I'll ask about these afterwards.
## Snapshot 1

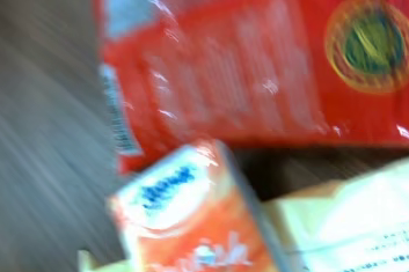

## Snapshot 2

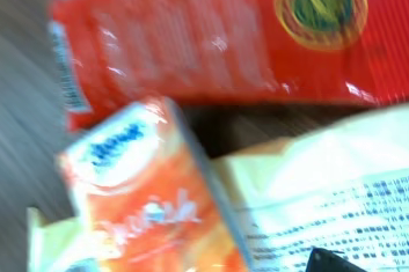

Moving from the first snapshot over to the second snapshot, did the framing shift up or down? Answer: down
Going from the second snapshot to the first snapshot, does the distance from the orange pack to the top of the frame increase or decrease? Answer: increase
